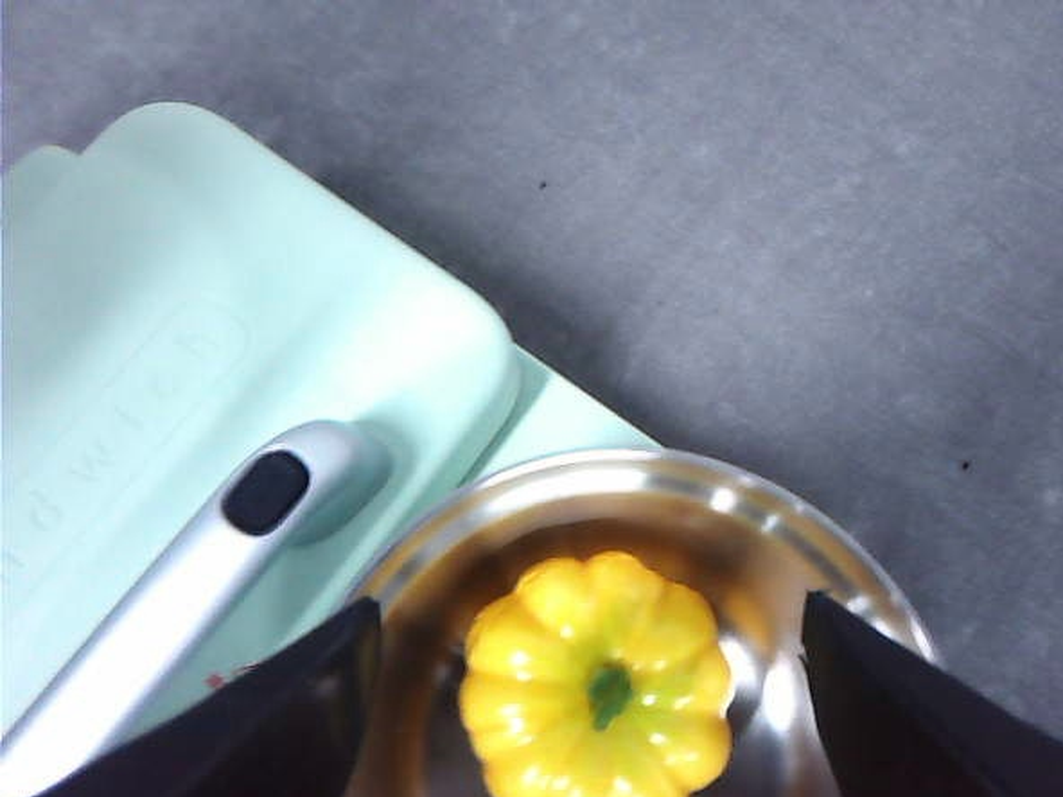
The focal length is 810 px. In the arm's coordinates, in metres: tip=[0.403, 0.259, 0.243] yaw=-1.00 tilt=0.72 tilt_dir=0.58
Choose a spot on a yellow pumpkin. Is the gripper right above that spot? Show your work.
Yellow pumpkin: pixel (597, 697)
Going straight down, the gripper lands at: (591, 665)
Offset right in the image ~ 0.001 m
Offset up in the image ~ -0.008 m
Image right, in the arm's axes = (cos(yaw), sin(yaw)) = (cos(-1.00), sin(-1.00)) = (0.540, -0.841)
Image up, in the arm's axes = (-sin(yaw), cos(yaw)) = (0.841, 0.540)
Move = offset right * image right + offset up * image up = 0.001 * (0.540, -0.841) + (-0.008) * (0.841, 0.540) = (-0.006, -0.005) m
New position = tip + move = (0.403, 0.259) + (-0.006, -0.005) = (0.397, 0.254) m
Length of the move = sqrt((-0.006)**2 + (-0.005)**2) = 0.008 m
Lined up (within 0.02 m)? 0.008 < 0.02, so yes
